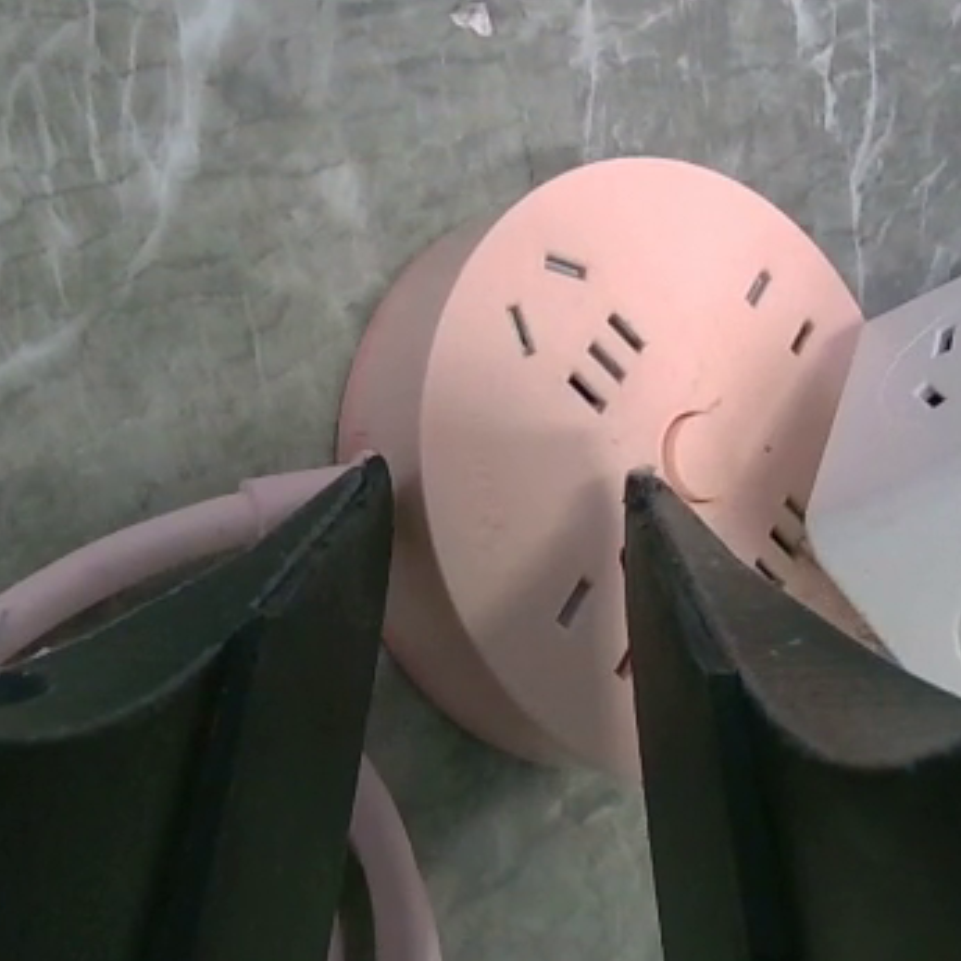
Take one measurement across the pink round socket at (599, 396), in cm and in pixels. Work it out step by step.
Physical size ≈ 9.1 cm
Edge pixels: (598, 165), (603, 768)
Size in the image = sqrt((603 - 598)^2 + (768 - 165)^2) = 603 px
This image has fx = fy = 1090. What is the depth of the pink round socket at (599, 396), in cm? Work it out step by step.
Distance = focal length * physical size / size in the image = 1090 * 9.1 / 603 = 16.4 cm
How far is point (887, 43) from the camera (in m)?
0.273
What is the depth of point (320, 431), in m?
0.171
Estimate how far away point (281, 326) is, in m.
0.170
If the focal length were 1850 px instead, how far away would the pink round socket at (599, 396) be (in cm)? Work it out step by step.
Distance = focal length * physical size / size in the image = 1850 * 9.1 / 603 = 27.9 cm
